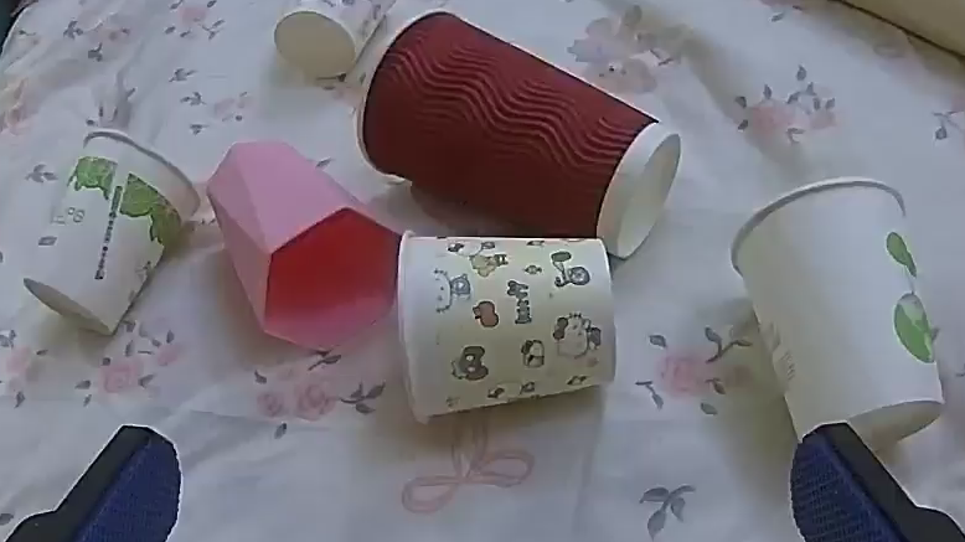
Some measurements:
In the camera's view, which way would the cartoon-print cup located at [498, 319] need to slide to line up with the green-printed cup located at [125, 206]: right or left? left
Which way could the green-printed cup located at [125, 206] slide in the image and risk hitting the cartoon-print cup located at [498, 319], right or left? right
